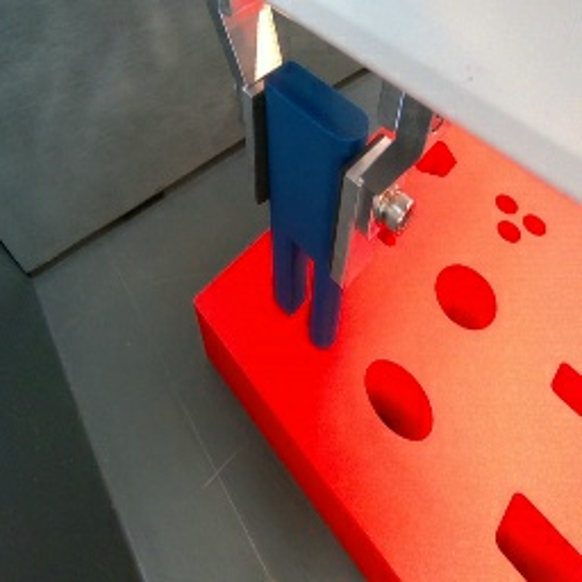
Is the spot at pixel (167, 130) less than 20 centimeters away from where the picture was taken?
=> no
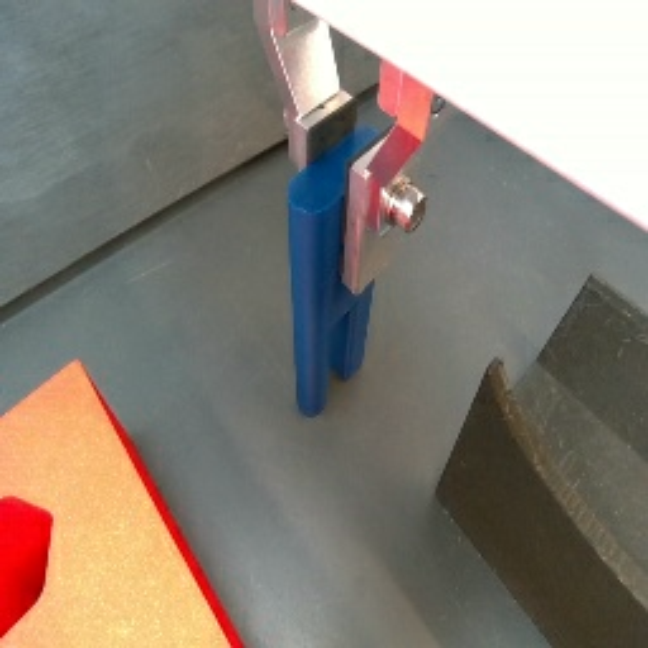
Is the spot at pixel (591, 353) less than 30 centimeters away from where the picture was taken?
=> yes
